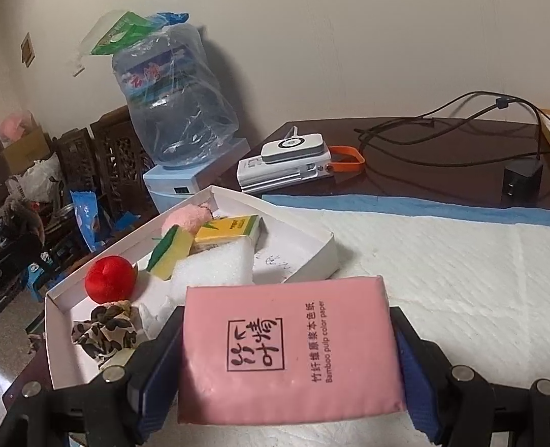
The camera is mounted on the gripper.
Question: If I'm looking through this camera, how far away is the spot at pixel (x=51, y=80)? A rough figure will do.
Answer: approx. 1431 millimeters

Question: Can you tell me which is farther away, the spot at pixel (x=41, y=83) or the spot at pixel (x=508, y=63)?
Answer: the spot at pixel (x=41, y=83)

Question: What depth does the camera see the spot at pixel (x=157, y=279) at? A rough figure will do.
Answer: approx. 374 millimeters

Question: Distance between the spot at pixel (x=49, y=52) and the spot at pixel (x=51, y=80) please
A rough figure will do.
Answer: approx. 199 millimeters

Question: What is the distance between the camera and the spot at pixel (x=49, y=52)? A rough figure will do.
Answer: approx. 1285 millimeters

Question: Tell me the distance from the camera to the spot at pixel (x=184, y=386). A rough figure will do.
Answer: approx. 86 millimeters

